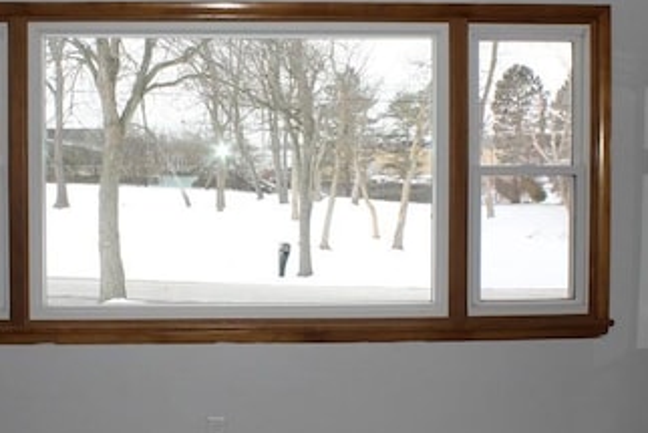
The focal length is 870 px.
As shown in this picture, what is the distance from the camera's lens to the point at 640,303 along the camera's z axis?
4.10m

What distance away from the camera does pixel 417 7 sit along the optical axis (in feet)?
12.7

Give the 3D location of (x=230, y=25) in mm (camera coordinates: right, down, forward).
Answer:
(-423, -863, 3848)

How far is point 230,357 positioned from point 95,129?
121cm

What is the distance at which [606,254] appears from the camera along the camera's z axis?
404 cm

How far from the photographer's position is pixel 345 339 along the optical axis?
156 inches

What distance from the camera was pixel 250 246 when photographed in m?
4.02

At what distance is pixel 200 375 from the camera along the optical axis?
392cm

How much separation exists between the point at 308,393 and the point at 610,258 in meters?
1.51

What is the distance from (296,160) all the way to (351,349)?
90 centimetres

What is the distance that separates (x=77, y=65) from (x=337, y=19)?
120 centimetres

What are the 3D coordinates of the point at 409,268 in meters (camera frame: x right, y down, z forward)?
(0.40, 0.24, 4.10)

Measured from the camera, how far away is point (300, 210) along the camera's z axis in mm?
4033

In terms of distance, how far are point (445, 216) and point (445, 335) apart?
1.76 ft

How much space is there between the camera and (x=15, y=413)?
3.87m

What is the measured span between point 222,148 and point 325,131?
481mm

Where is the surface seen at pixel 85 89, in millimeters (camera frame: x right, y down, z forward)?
(-1095, -581, 3888)

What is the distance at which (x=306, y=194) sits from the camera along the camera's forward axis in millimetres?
4023
